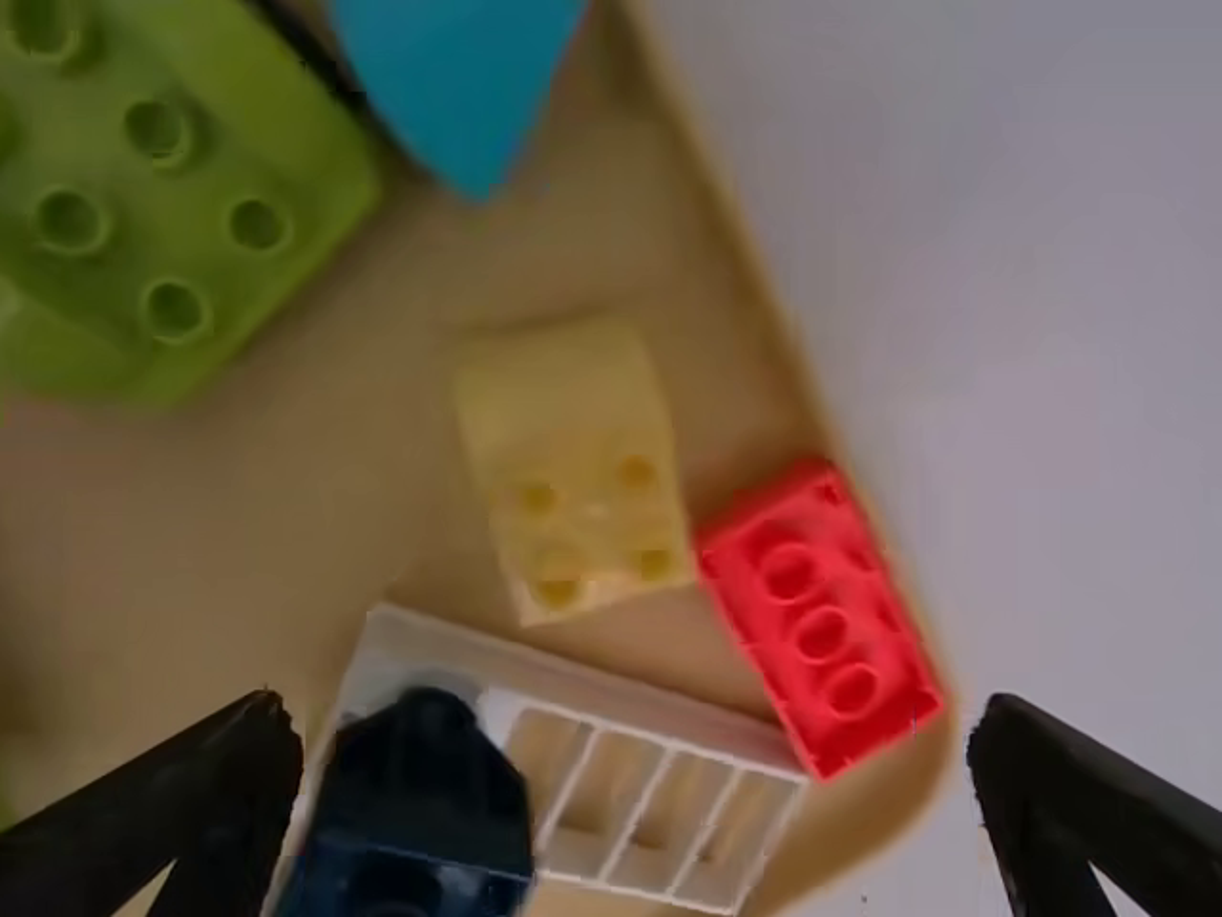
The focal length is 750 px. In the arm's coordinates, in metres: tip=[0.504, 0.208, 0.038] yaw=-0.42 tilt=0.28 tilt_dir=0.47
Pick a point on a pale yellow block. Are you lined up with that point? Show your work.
Pale yellow block: at (575, 470)
Going straight down, the gripper lands at: (589, 603)
Error right in the image: about -0.002 m
Error up in the image: about 0.024 m
Image right, in the arm's axes = (cos(yaw), sin(yaw)) = (cos(-0.42), sin(-0.42)) = (0.913, -0.408)
Image up, in the arm's axes = (-sin(yaw), cos(yaw)) = (0.408, 0.913)
Move = error right * image right + error up * image up = -0.002 * (0.913, -0.408) + 0.024 * (0.408, 0.913) = (0.008, 0.023) m
New position = tip + move = (0.504, 0.208) + (0.008, 0.023) = (0.512, 0.231) m
Length of the move = sqrt(0.008^2 + 0.023^2) = 0.024 m
Lined up (within 0.02 m)? 0.024 >= 0.02, so no
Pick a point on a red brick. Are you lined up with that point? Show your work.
Red brick: at (821, 618)
Going straight down, the gripper lands at: (589, 603)
Error right in the image: about 0.051 m
Error up in the image: about -0.013 m
Image right, in the arm's axes = (cos(yaw), sin(yaw)) = (cos(-0.42), sin(-0.42)) = (0.913, -0.408)
Image up, in the arm's axes = (-sin(yaw), cos(yaw)) = (0.408, 0.913)
Move = error right * image right + error up * image up = 0.051 * (0.913, -0.408) + (-0.013) * (0.408, 0.913) = (0.041, -0.033) m
New position = tip + move = (0.504, 0.208) + (0.041, -0.033) = (0.545, 0.175) m
Length of the move = sqrt(0.041^2 + (-0.033)^2) = 0.053 m
Lined up (within 0.02 m)? 0.053 >= 0.02, so no
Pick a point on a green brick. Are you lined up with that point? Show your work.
Green brick: at (163, 213)
Going straight down, the gripper lands at: (589, 603)
Error right in the image: about -0.059 m
Error up in the image: about 0.066 m
Image right, in the arm's axes = (cos(yaw), sin(yaw)) = (cos(-0.42), sin(-0.42)) = (0.913, -0.408)
Image up, in the arm's axes = (-sin(yaw), cos(yaw)) = (0.408, 0.913)
Move = error right * image right + error up * image up = -0.059 * (0.913, -0.408) + 0.066 * (0.408, 0.913) = (-0.027, 0.084) m
New position = tip + move = (0.504, 0.208) + (-0.027, 0.084) = (0.477, 0.292) m
Length of the move = sqrt((-0.027)^2 + 0.084^2) = 0.088 m
Lined up (within 0.02 m)? 0.088 >= 0.02, so no
